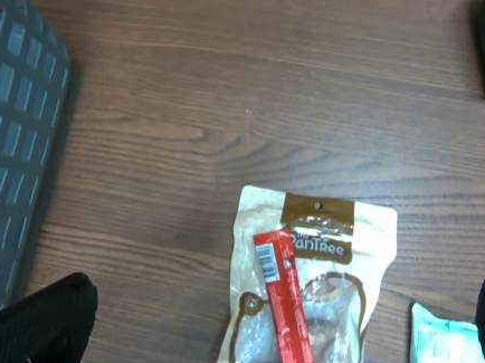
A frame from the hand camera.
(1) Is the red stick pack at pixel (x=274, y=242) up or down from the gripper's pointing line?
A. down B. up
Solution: A
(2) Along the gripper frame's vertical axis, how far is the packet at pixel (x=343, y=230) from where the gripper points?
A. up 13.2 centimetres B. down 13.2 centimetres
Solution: B
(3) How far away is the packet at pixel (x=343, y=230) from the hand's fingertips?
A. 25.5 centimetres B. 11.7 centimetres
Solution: A
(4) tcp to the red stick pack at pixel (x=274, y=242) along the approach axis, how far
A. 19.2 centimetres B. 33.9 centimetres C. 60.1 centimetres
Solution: A
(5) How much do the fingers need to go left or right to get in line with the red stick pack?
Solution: left 0.7 centimetres
